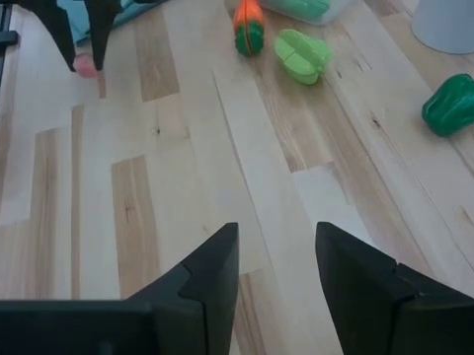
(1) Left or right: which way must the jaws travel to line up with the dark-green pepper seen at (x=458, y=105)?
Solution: right
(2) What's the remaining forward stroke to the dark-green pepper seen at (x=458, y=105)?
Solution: Around 19.9 cm forward.
